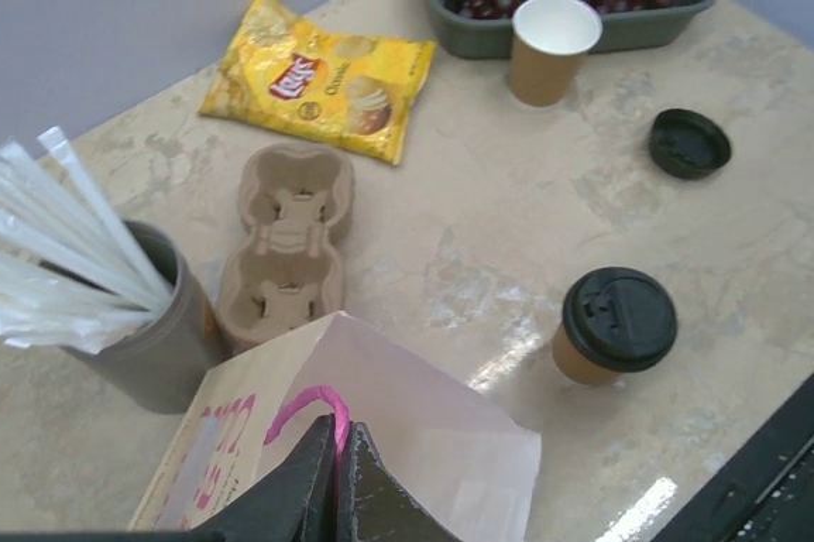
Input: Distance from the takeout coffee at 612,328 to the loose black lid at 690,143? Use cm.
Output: 33.4 centimeters
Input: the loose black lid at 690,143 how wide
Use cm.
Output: 9.0 centimeters
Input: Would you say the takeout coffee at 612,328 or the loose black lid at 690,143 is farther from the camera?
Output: The loose black lid is deeper.
